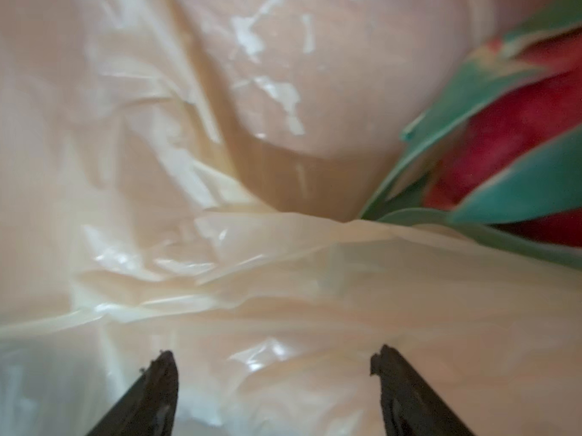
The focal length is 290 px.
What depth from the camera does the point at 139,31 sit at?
124 mm

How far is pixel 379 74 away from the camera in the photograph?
12.7 centimetres

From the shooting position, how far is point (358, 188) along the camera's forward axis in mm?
143

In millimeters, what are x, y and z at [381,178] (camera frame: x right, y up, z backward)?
(44, 18, -140)

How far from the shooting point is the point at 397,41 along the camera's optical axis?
123 millimetres

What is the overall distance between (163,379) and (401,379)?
0.066m

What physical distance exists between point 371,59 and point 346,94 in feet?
0.056

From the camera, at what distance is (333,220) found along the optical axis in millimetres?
148

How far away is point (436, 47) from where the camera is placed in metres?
0.122

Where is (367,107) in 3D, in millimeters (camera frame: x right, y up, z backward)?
(35, 48, -132)

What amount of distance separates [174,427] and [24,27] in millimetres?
224

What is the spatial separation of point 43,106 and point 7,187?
51mm

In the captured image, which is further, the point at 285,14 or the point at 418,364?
the point at 418,364

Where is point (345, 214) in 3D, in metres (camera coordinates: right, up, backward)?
(0.027, 0.002, -0.147)

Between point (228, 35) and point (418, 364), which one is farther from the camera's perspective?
point (418, 364)

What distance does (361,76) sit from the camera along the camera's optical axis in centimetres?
12.8

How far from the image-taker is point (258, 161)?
5.54 inches

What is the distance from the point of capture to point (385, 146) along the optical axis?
137 millimetres

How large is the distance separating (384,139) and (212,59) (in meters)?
0.087

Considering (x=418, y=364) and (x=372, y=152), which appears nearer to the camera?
(x=372, y=152)

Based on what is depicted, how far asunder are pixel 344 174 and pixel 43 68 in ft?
0.505
